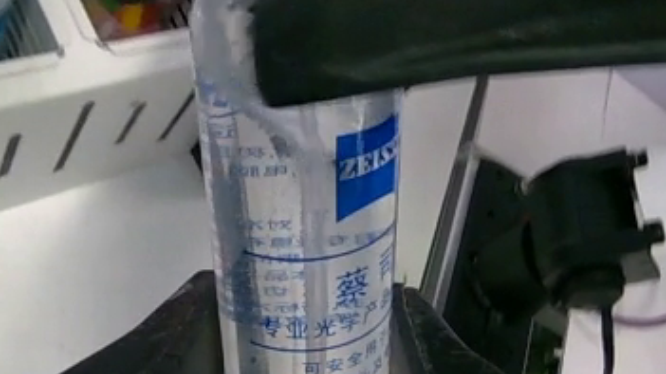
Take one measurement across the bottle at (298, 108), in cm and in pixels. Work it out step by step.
Actual size ≈ 3.0 cm
Opposite edges: (200, 117), (396, 101)
Apparent size = √((396 − 200)² + (117 − 101)²) = 197 px
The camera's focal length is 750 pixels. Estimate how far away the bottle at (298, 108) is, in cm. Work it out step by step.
Distance from the camera = focal length × actual size / apparent size = 750 × 3.0 / 197 = 11.4 cm
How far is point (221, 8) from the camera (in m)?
0.11
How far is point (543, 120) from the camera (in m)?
0.66
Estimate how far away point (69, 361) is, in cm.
39.2
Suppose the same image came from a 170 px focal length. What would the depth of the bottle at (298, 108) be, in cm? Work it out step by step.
Distance from the camera = focal length × actual size / apparent size = 170 × 3.0 / 197 = 2.6 cm
